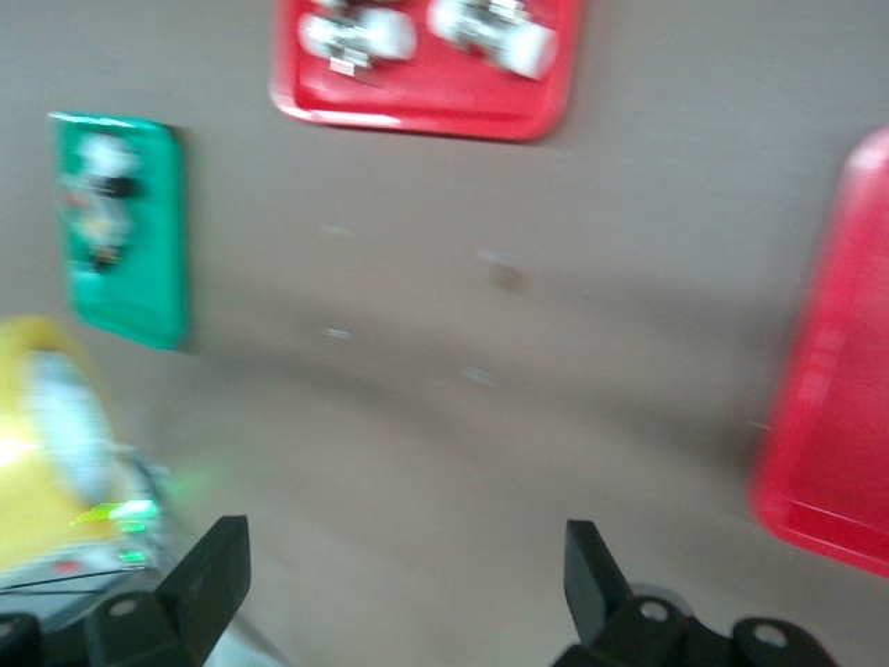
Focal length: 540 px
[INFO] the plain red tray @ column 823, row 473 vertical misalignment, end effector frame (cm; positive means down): 8.7
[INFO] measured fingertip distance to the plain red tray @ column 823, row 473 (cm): 43.3
